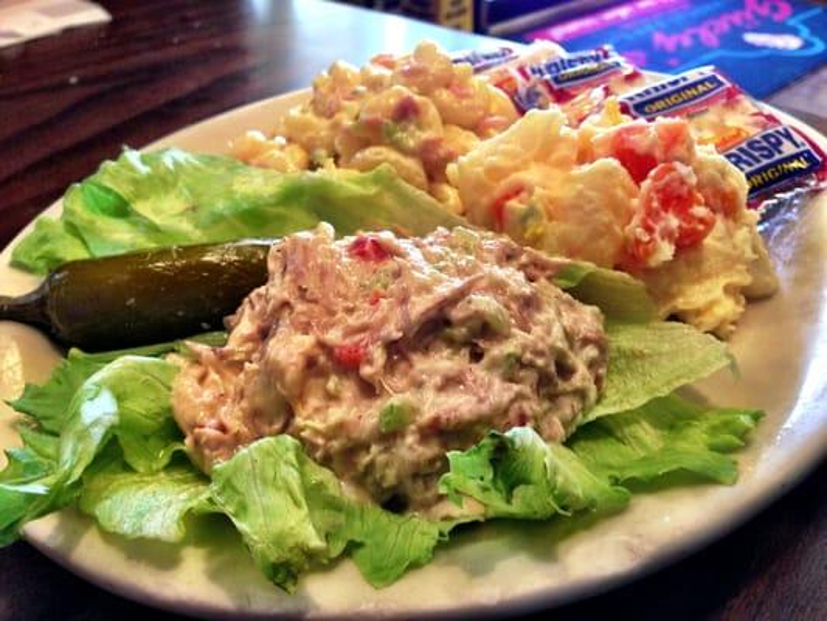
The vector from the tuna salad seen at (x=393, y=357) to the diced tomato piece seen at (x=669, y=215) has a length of 9.2 cm.
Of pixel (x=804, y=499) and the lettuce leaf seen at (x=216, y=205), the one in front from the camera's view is pixel (x=804, y=499).
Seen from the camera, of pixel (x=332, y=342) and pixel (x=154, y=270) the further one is pixel (x=154, y=270).
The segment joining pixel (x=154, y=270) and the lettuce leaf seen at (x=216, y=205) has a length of 4.8 cm.
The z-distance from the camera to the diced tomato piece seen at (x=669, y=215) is 38.6 cm.
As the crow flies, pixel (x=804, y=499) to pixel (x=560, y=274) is 8.4 cm.
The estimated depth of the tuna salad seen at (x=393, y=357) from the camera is 34.1 cm.
